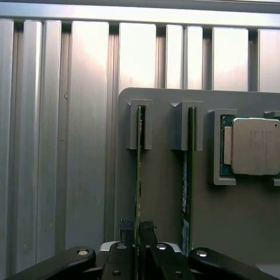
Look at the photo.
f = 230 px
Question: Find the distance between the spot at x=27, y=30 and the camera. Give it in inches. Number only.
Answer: 7.3

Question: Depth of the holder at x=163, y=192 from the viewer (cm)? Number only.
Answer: 18.4

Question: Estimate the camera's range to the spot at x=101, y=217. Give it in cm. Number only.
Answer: 18.4

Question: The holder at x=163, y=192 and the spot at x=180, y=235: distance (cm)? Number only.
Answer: 3.7

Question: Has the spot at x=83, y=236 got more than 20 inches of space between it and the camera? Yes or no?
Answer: No

